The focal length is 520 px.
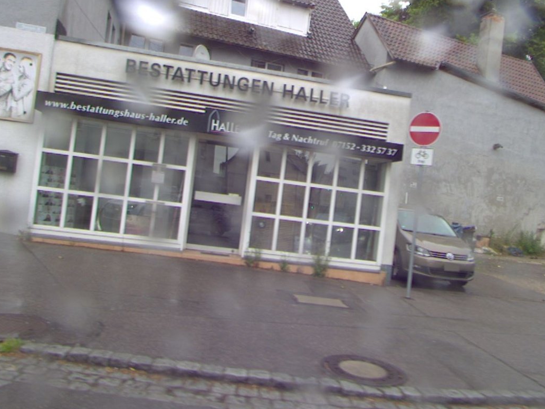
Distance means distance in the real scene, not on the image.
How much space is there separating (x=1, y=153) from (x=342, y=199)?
656 cm

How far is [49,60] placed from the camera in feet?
32.2

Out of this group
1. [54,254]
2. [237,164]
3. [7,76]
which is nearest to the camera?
[54,254]

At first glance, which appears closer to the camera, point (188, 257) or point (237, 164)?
point (188, 257)

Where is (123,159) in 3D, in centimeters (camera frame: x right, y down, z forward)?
(-292, -86, 1032)

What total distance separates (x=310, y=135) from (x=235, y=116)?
4.81 feet

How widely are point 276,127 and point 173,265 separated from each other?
3109mm

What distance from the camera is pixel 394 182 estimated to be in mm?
10727

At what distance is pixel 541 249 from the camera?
22.5 metres

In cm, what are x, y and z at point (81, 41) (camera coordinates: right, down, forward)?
(-440, -362, 1212)

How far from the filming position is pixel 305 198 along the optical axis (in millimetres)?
10005

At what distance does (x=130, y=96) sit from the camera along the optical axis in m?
10.1

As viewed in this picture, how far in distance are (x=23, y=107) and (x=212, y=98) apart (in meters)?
3.46

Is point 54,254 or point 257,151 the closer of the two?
point 54,254

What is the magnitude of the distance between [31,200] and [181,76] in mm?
3502

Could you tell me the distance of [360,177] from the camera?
10.1 meters

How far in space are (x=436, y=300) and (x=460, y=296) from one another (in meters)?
1.44

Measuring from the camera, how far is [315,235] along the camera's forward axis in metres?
10.9

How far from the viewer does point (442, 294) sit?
10.9 meters

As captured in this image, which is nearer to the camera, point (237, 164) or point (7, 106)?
point (7, 106)

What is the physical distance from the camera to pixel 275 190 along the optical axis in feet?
35.3

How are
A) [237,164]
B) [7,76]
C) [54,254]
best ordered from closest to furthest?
1. [54,254]
2. [7,76]
3. [237,164]

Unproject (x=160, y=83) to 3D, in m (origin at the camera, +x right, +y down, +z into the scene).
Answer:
(-2.16, -2.26, 10.10)
